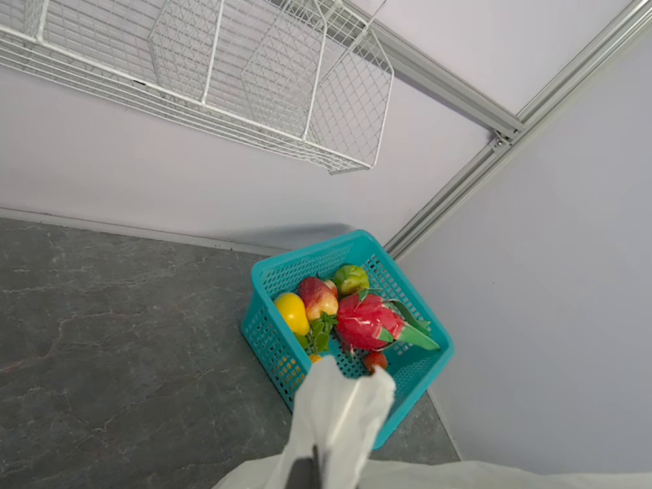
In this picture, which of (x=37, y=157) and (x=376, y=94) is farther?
(x=376, y=94)

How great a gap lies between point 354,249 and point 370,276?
6.3cm

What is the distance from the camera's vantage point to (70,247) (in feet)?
1.82

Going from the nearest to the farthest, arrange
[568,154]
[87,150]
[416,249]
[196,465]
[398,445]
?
[196,465], [87,150], [398,445], [568,154], [416,249]

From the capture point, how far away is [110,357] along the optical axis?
0.50m

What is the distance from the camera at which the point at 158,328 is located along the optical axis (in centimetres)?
56.7

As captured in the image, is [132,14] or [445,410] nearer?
[132,14]

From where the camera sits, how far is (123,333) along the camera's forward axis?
1.740 ft

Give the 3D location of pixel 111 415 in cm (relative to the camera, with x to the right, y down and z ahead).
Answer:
(-22.8, 16.9, 46.8)

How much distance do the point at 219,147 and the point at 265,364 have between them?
293mm

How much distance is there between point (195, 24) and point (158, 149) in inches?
6.81

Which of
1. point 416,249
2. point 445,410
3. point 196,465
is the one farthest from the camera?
point 416,249

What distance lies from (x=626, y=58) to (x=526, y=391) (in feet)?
1.83

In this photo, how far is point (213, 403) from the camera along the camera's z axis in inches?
21.79

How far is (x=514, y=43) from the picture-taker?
688 millimetres

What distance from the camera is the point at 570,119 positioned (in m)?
0.81

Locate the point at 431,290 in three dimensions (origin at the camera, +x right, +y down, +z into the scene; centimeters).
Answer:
(22.5, 9.0, 96.2)

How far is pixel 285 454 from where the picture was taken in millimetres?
110

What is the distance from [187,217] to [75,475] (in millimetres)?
370

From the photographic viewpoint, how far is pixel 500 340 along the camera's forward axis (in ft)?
2.77

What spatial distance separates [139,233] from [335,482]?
2.064 ft

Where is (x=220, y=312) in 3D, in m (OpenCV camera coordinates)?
(-0.155, 0.092, 0.646)

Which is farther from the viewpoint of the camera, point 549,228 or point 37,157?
point 549,228
